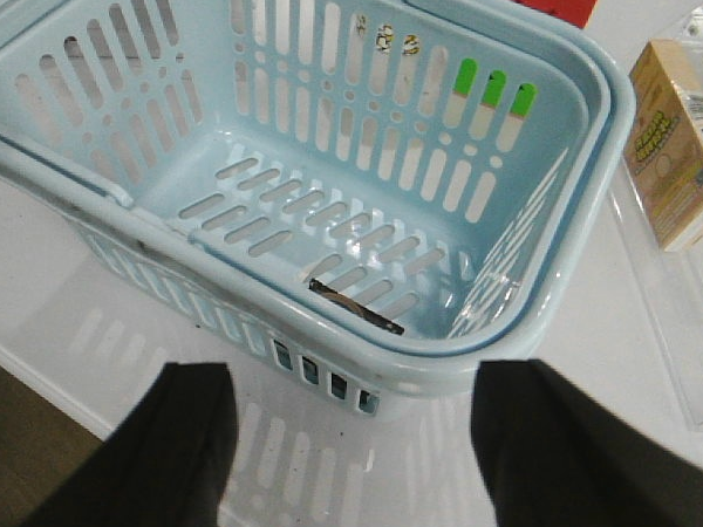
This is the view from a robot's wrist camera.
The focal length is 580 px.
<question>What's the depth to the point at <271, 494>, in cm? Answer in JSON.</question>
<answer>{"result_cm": 35.7}</answer>
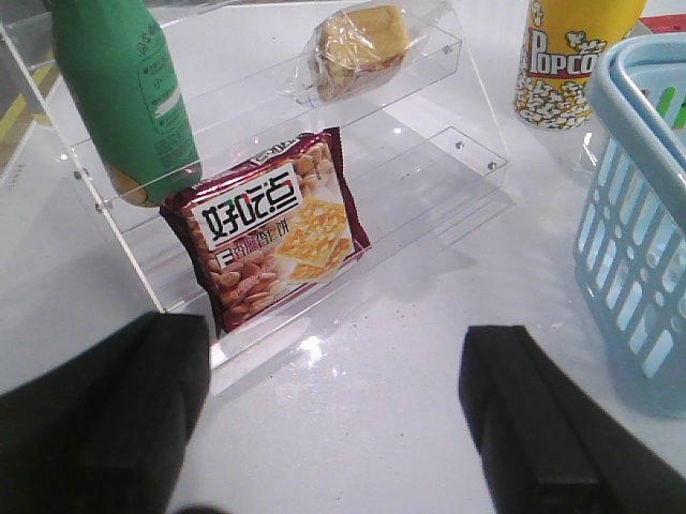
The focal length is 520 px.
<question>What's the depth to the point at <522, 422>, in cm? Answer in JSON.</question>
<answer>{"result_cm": 8.1}</answer>
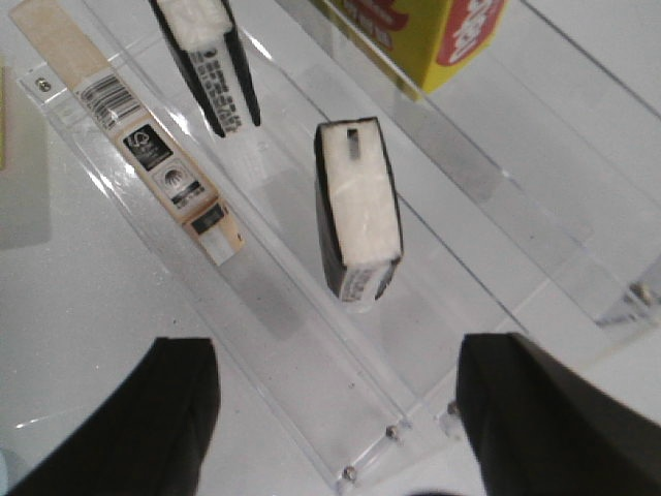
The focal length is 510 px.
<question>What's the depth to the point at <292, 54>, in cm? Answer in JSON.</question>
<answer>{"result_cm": 36.9}</answer>
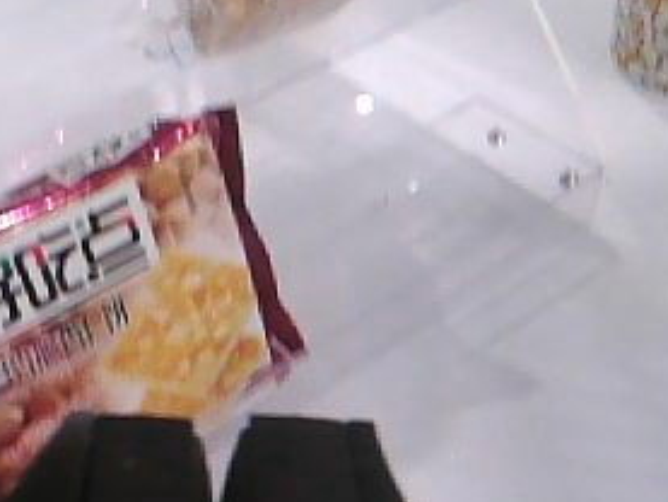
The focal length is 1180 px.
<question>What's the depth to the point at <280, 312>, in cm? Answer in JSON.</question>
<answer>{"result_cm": 46.1}</answer>
